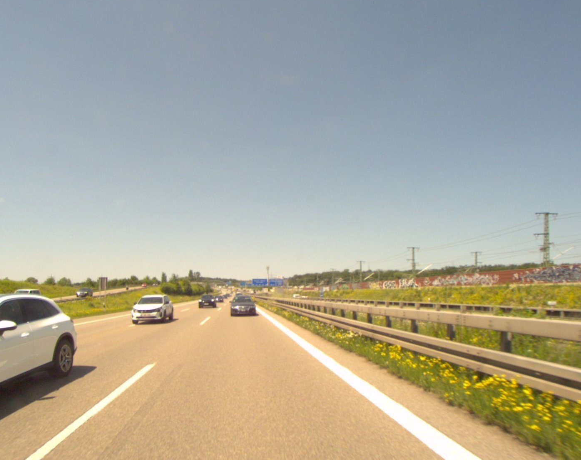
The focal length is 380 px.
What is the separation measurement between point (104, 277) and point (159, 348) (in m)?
46.6

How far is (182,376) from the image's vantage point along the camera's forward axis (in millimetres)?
7166

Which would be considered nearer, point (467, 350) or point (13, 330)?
point (13, 330)

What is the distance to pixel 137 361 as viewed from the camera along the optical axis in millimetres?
8792

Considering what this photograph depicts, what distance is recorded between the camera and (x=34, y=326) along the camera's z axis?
6073 millimetres

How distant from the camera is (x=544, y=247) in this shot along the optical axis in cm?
6483

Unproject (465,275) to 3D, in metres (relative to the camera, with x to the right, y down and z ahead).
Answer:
(28.31, 7.89, 67.99)

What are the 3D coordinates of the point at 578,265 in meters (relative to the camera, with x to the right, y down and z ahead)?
(31.20, 4.30, 47.29)

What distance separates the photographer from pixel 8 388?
4.75 meters

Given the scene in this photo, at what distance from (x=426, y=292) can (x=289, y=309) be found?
180 feet

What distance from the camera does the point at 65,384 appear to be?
641 cm

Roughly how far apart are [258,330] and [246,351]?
6330mm

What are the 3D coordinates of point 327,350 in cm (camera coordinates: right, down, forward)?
(100, 337, 1060)

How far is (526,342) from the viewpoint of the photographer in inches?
183

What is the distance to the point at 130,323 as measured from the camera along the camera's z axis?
69.6 feet

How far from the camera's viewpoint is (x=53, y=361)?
6114 mm

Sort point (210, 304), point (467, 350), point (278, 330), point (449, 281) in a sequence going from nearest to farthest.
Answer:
point (467, 350), point (278, 330), point (210, 304), point (449, 281)

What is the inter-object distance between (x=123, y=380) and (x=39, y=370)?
1591mm

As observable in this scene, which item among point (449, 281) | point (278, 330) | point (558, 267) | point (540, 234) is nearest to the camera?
point (278, 330)

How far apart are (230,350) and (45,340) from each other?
568 cm

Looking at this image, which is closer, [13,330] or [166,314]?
[13,330]

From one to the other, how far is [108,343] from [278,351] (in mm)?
6565

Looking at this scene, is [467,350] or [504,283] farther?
[504,283]
